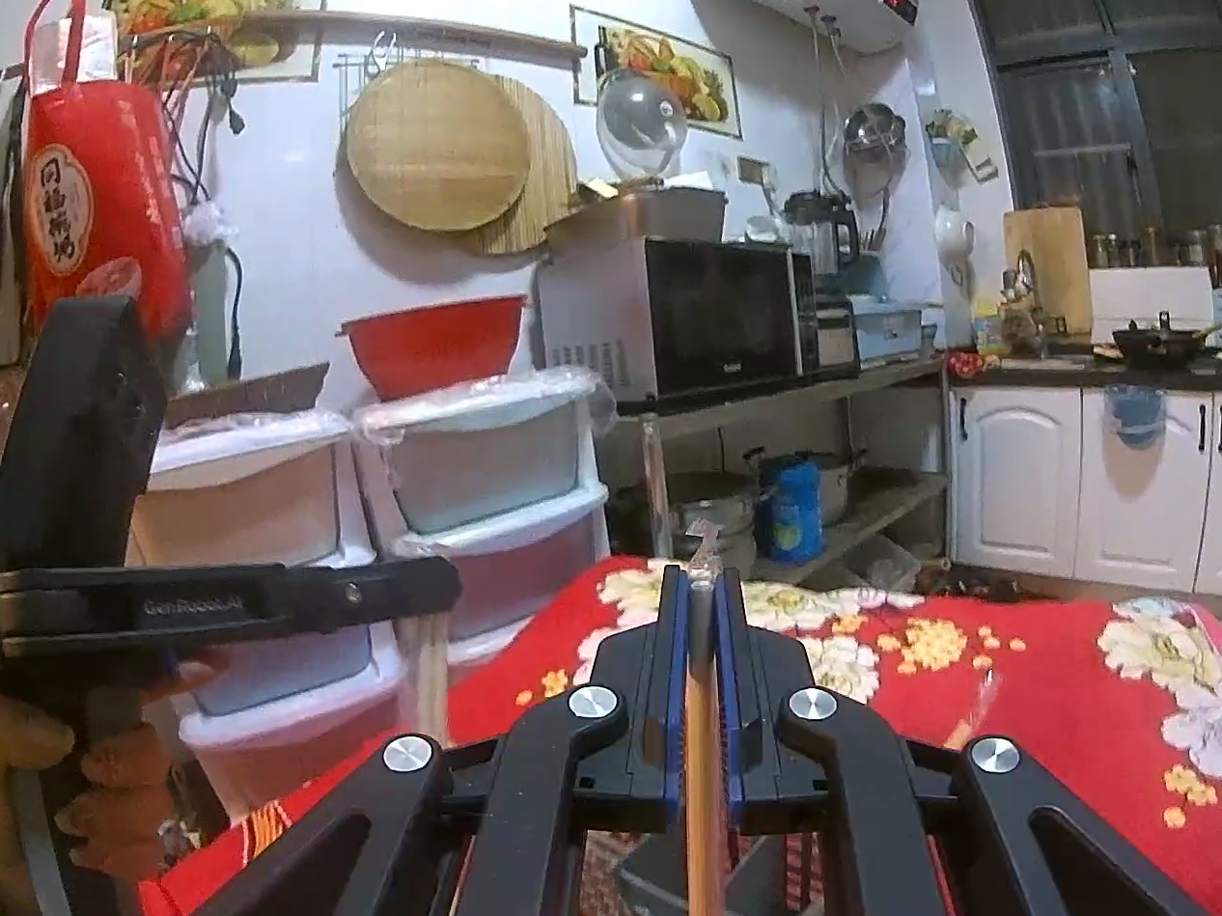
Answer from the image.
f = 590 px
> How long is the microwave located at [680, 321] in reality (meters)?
0.559 m
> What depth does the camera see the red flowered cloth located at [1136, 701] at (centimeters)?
36.6 cm
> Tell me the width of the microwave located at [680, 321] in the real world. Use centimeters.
27.5 cm
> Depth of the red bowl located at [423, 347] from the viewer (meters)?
0.714 m
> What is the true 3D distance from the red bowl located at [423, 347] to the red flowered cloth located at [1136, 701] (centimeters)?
88.2 cm
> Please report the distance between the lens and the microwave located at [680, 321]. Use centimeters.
95.1 cm
